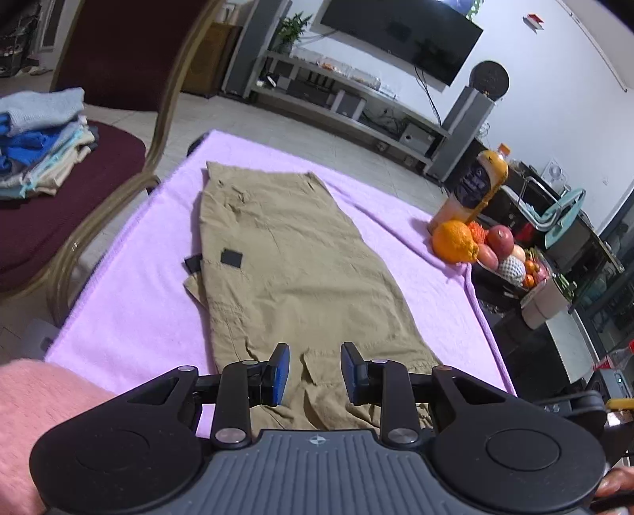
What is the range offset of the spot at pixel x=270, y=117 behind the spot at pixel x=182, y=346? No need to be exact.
Around 1642 mm.
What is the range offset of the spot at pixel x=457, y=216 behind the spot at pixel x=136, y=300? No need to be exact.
Around 343 mm.
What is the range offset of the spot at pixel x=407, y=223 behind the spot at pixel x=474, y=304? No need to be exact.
Around 127 mm.
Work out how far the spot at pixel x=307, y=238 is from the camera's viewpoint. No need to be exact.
Around 437 mm.
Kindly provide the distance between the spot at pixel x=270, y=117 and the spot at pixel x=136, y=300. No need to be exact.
Around 2038 mm.
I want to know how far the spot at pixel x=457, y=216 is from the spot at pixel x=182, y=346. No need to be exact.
Around 608 mm.
